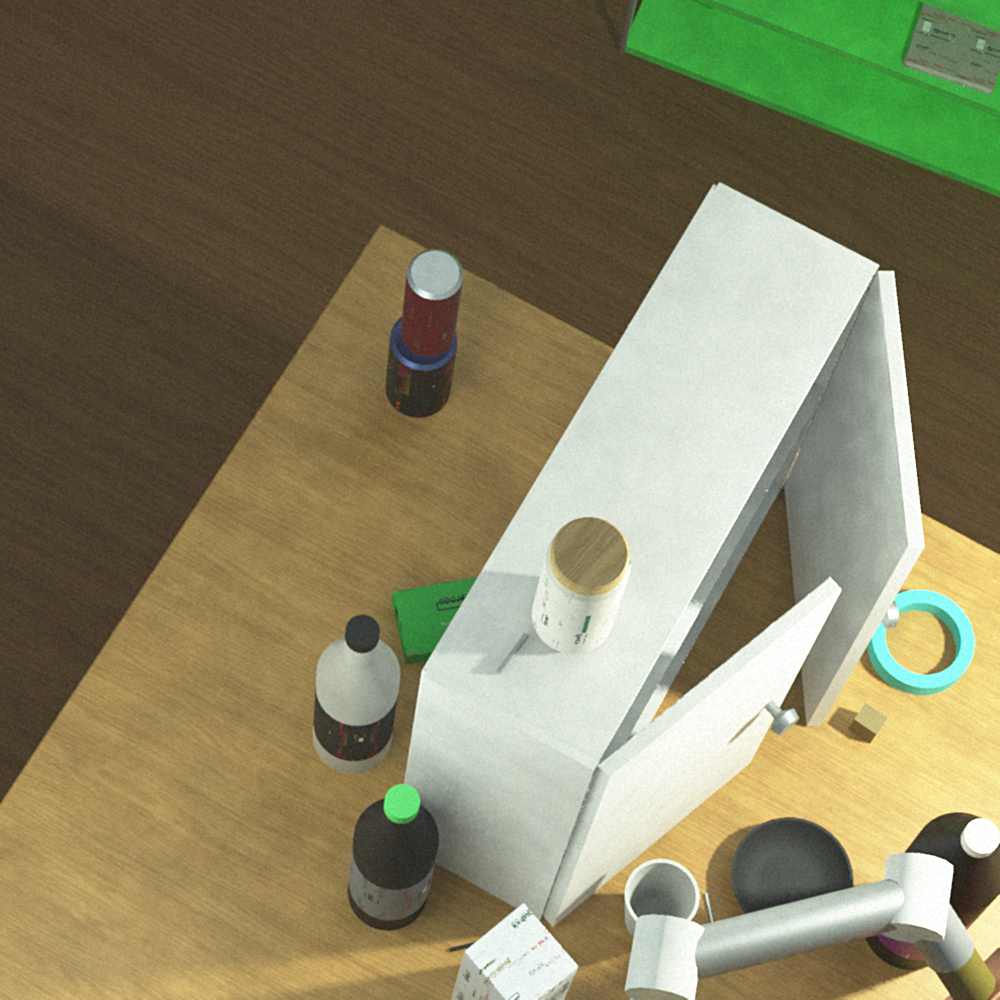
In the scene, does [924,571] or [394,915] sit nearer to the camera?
[394,915]

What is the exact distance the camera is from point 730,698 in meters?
2.434

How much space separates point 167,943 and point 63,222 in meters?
1.349

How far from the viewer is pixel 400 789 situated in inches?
98.11

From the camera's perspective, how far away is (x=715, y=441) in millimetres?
2436

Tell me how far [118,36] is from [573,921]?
1641 mm

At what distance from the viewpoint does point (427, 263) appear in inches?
107.64

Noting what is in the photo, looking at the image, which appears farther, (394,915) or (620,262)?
(620,262)

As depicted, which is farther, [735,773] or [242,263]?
[242,263]

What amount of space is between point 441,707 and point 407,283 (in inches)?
20.30

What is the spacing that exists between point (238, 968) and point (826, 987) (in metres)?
0.554

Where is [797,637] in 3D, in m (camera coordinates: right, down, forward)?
(0.247, 0.114, 2.431)

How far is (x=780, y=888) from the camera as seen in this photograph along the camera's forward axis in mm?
2792

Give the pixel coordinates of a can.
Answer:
(431,302)

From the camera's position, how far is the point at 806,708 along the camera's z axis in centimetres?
285.6

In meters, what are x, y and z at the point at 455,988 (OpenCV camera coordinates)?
(-0.041, 0.446, 2.670)

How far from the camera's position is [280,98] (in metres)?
3.899

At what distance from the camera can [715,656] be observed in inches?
113.43
